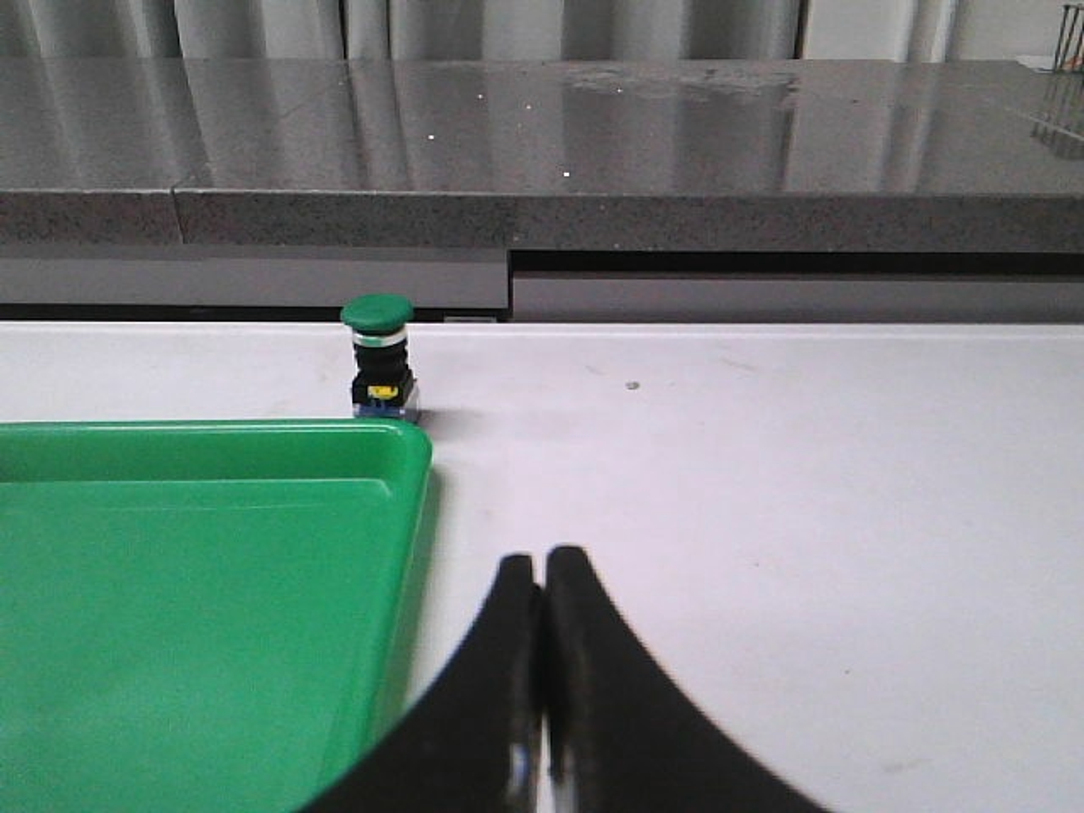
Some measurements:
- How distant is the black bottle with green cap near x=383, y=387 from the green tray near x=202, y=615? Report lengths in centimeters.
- ~15.1 centimeters
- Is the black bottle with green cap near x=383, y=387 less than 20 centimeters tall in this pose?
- Yep
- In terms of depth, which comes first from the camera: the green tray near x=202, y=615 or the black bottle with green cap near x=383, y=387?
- The green tray
